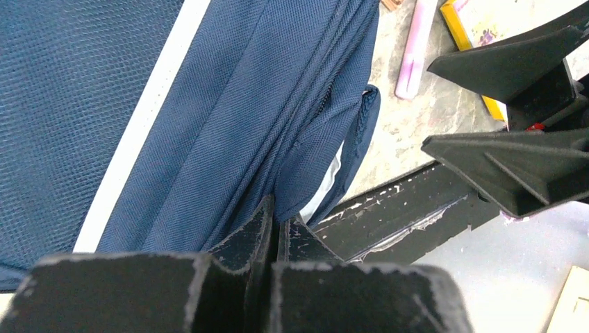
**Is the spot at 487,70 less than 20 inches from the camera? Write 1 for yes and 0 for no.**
1

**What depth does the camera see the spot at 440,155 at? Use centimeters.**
It's about 20.1 centimeters away.

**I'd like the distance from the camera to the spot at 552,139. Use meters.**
Depth: 0.165 meters.

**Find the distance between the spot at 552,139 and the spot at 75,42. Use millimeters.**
Around 288 millimeters.

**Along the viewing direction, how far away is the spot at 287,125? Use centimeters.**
About 14.6 centimeters.

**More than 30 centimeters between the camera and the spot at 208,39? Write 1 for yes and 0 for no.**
0

